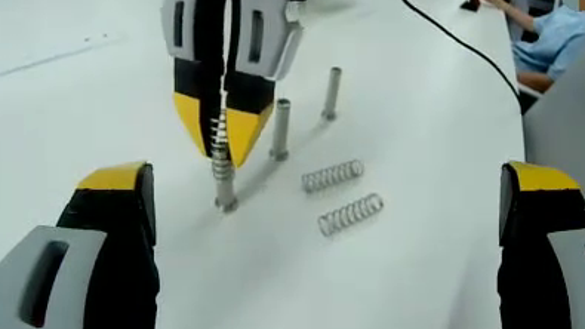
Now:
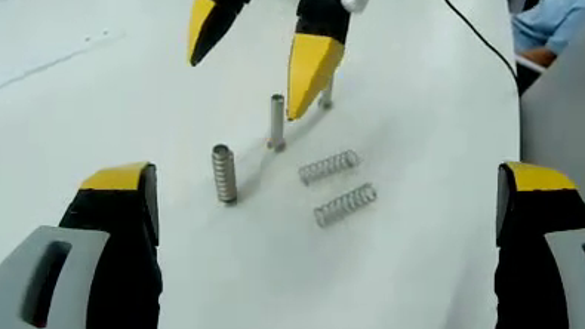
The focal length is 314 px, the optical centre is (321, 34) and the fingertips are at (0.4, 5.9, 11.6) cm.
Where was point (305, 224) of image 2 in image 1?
[309, 231]
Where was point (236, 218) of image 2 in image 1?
[236, 223]
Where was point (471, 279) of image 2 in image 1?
[474, 282]
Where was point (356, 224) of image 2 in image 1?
[359, 230]
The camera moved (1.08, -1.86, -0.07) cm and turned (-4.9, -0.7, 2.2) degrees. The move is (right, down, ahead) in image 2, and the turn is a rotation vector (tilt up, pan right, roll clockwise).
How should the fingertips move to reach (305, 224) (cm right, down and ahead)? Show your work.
Same point in image 1: (309, 231)
Lens distortion: significant, but it mostly cancels in the depth
Corrected for the turn = (309, 231) rotated by (4.9, 0.7, -2.2) degrees = (320, 196)
Disparity in y = 196 − 224 = -28 px
Pixels from centre = 196 − 34 = 162 px
Depth = (focal length × move down − pixels from centre × move ahead) ÷ disparity = (314 × (-1.86) − 162 × (-0.07)) ÷ (-28) = (-584.04 − (-11.34)) ÷ (-28) = -572.7 ÷ (-28) = 20.5 cm
Right of the camera ≈ -1.2 cm
Down from the camera ≈ 14.3 cm
From the fingertips = (right, down, depth) − fingertips = (-1.2, 14.3, 20.5) − (0.4, 5.9, 11.6) = (-1.6, 8.4, 8.9) cm
Would closing now pinch that exact spot? no
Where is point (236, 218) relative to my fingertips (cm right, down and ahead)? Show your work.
Same point in image 1: (236, 223)
Lens distortion: significant, but it mostly cancels in the depth
Corrected for the turn = (236, 223) rotated by (4.9, 0.7, -2.2) degrees = (250, 190)
Disparity in y = 190 − 218 = -28 px
Pixels from centre = 190 − 34 = 156 px
Depth = (focal length × move down − pixels from centre × move ahead) ÷ disparity = (314 × (-1.86) − 156 × (-0.07)) ÷ (-28) = (-584.04 − (-10.92)) ÷ (-28) = -573.12 ÷ (-28) = 20.5 cm
Right of the camera ≈ -6.5 cm
Down from the camera ≈ 14.1 cm
From the fingertips = (right, down, depth) − fingertips = (-6.5, 14.1, 20.5) − (0.4, 5.9, 11.6) = (-6.9, 8.2, 8.9) cm
Would closing now pinch that exact spot? no
